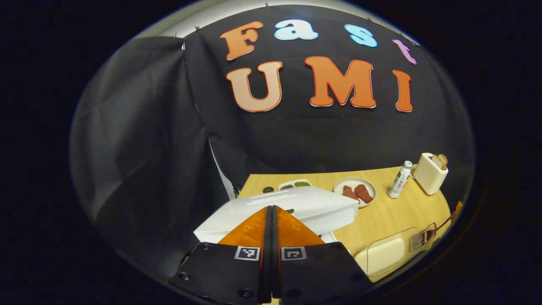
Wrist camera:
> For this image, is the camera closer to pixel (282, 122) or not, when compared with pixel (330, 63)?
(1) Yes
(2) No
2
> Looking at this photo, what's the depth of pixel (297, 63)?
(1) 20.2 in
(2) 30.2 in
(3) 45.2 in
1
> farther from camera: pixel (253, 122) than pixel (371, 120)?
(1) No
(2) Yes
2
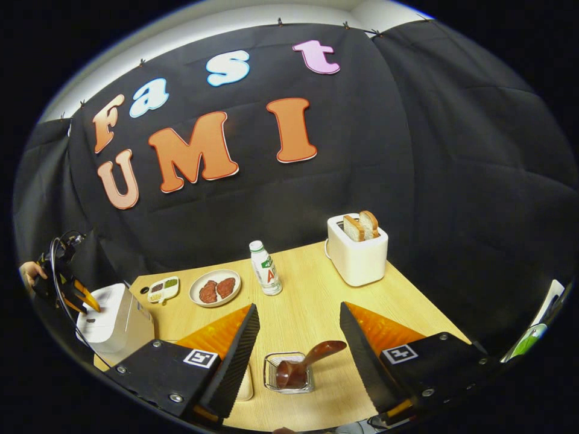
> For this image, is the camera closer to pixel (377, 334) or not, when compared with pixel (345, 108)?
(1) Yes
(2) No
1
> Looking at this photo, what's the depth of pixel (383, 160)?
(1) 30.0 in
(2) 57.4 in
1
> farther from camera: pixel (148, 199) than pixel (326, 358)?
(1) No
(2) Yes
2
